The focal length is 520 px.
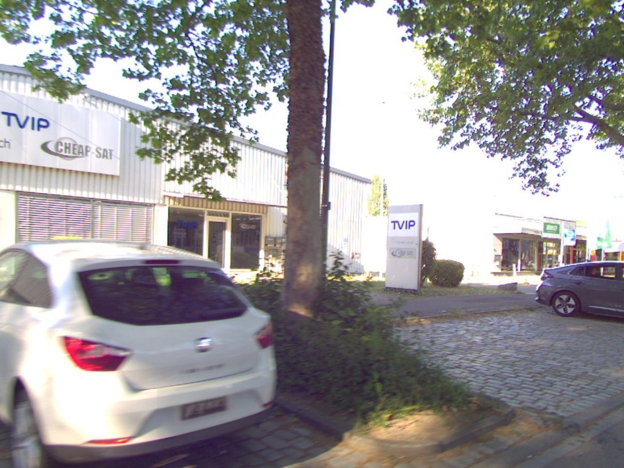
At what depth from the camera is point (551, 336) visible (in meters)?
9.60

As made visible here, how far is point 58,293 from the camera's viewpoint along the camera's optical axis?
3011 mm

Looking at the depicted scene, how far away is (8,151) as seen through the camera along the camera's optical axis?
15348 millimetres

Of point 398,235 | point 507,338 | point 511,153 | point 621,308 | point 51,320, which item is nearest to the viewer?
point 51,320

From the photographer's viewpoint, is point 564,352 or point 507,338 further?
point 507,338

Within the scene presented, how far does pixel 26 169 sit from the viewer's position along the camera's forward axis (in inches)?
622

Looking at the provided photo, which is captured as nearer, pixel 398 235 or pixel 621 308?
pixel 621 308

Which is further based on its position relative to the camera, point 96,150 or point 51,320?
point 96,150

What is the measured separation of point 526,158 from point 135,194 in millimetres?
15260

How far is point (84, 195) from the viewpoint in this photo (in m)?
17.0

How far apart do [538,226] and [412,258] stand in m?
24.2

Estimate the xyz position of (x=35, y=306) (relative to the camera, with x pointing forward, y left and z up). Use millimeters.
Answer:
(3093, 1714, -430)

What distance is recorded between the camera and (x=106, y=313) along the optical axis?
284cm

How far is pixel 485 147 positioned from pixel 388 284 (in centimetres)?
641

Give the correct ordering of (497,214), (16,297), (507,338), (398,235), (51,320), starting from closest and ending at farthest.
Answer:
(51,320)
(16,297)
(507,338)
(398,235)
(497,214)

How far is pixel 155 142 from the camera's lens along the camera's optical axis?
35.2 ft

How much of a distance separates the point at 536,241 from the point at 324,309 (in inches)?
1586

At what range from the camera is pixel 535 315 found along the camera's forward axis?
12718 millimetres

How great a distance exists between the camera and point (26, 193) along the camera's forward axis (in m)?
15.9

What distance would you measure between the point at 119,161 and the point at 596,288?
589 inches

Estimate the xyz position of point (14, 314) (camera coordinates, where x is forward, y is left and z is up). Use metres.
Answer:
(3.22, 1.93, -0.50)

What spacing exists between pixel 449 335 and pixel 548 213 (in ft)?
106

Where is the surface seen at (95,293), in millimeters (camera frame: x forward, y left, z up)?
(2903, 1250, -331)
